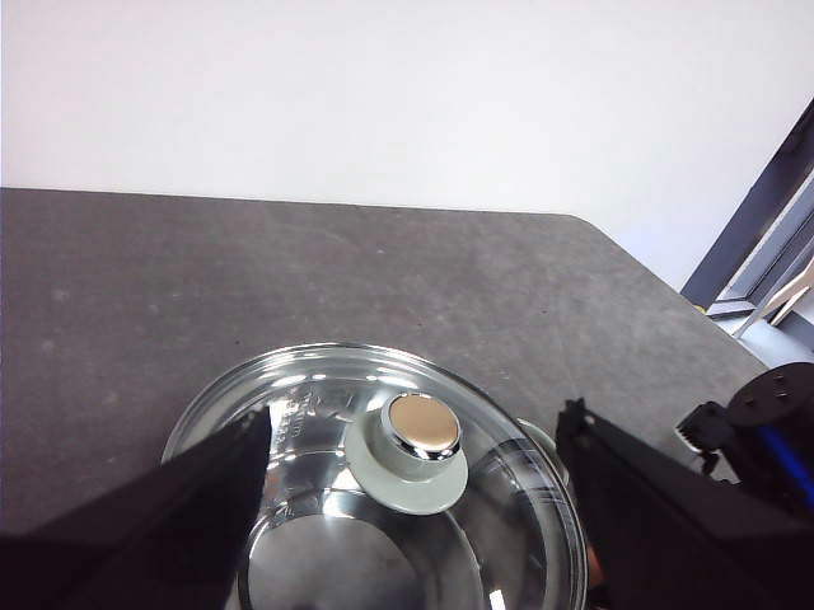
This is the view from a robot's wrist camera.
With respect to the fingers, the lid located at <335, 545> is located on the left.
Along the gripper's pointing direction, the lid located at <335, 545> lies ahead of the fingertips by 8.2 inches.
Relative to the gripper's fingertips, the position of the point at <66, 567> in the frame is lower.
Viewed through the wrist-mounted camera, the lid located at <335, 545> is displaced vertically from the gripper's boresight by 9.0 inches down.
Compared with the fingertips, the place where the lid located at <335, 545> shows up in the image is lower.
